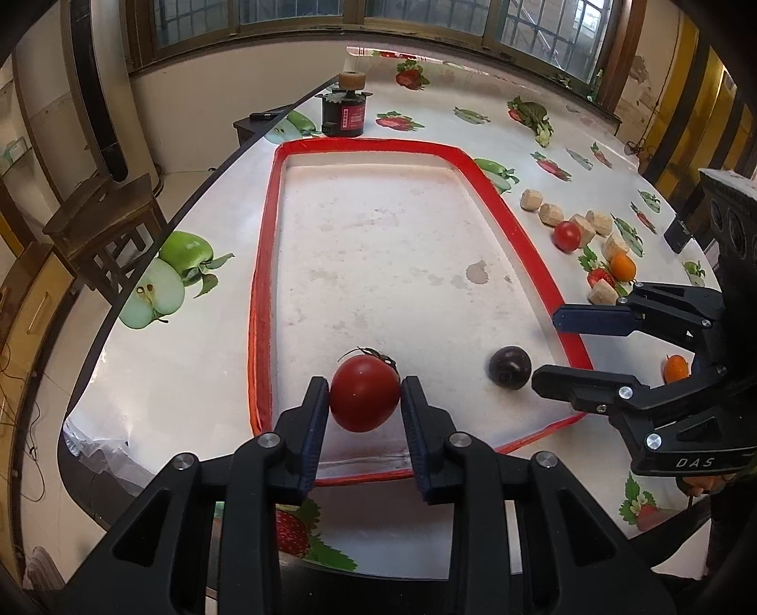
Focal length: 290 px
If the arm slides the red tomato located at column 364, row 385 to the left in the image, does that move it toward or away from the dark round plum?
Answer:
away from
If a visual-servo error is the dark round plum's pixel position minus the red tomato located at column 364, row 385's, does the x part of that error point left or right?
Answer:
right
